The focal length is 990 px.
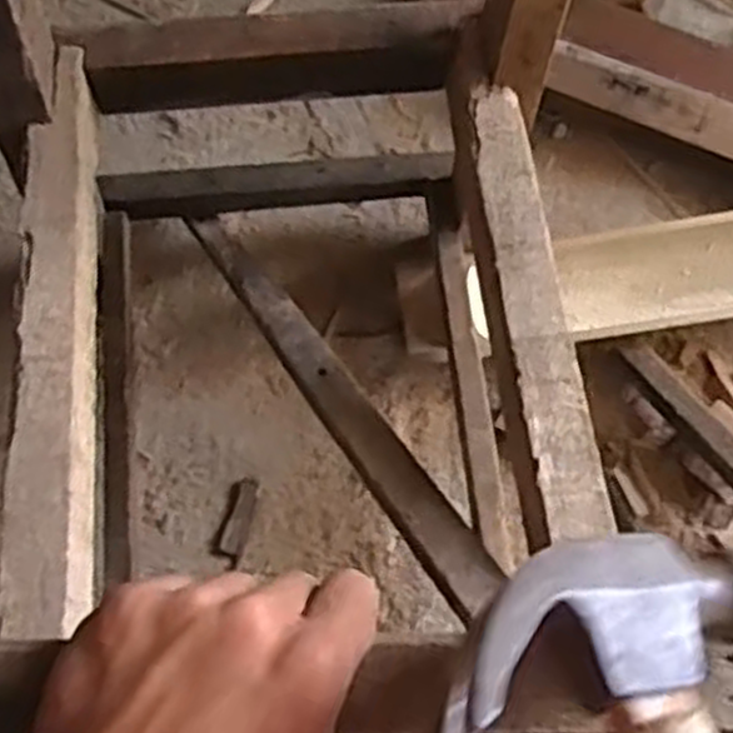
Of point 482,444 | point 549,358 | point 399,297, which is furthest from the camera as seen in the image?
point 399,297

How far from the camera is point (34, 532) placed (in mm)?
528

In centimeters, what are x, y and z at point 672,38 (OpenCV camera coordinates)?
(31.8, -34.0, 99.1)

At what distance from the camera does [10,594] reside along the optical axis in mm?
518

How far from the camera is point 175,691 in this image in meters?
0.318

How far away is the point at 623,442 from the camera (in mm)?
853

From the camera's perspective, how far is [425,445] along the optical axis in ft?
2.805

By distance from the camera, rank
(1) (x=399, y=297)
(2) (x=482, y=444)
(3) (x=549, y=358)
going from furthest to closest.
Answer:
(1) (x=399, y=297), (2) (x=482, y=444), (3) (x=549, y=358)

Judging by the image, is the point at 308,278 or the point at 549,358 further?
the point at 308,278

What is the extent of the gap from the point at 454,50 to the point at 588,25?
1.262 ft

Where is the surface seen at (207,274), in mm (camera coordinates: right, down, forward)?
(-145, -85, 901)

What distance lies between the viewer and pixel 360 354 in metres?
0.878

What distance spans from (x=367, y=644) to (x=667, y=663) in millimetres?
98

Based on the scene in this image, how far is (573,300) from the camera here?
2.834 ft

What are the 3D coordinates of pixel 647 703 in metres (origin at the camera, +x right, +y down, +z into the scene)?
(0.081, 0.095, 0.298)

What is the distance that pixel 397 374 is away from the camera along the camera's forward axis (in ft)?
2.859

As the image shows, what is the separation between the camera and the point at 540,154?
0.957 m

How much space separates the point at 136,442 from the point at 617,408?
0.408m

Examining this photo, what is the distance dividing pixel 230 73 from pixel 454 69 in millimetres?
154

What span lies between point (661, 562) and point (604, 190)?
679 mm

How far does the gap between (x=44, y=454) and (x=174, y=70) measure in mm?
265

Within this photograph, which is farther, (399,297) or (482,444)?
(399,297)
